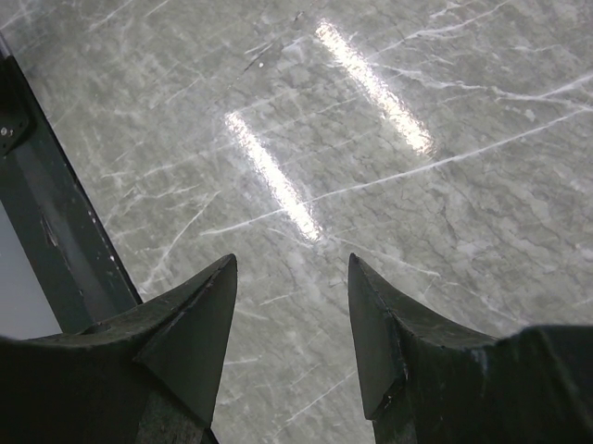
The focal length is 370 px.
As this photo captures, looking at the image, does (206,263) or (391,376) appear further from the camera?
(206,263)

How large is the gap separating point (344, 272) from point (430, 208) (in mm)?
87

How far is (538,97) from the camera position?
0.26 meters

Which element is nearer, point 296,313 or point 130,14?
point 296,313

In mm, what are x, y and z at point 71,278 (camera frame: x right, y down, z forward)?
(-273, 69, 424)

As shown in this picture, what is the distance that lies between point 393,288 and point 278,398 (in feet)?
0.87

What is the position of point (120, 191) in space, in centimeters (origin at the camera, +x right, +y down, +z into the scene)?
(-20.4, -3.3, 40.5)

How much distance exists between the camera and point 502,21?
0.27 m

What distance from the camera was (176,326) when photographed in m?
0.08

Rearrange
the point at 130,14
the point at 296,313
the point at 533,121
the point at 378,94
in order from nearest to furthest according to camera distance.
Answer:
the point at 533,121 → the point at 378,94 → the point at 296,313 → the point at 130,14

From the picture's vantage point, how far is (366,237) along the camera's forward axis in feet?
0.99

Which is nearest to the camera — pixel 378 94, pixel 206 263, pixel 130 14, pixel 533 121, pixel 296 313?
pixel 533 121

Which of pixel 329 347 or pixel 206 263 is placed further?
pixel 206 263

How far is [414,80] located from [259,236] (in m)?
0.19

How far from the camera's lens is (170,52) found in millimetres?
384

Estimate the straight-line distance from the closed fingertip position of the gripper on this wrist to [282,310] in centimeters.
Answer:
19.1

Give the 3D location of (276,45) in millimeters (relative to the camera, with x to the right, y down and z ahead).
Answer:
(-25, -162, 337)

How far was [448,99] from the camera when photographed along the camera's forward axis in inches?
11.07

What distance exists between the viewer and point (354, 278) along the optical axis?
0.426ft

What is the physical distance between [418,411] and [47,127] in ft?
1.77

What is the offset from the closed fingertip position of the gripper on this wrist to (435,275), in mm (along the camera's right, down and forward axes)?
(108, 24, 133)

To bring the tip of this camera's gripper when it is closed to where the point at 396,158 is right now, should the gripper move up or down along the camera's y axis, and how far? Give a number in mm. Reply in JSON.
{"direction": "up", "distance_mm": 68}

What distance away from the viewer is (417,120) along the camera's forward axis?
0.29m

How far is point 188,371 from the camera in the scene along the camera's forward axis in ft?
0.29

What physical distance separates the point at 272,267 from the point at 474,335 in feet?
0.88

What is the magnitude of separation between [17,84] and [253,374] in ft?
1.58

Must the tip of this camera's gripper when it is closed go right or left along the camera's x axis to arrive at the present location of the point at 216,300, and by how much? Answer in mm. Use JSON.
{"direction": "left", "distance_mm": 23}
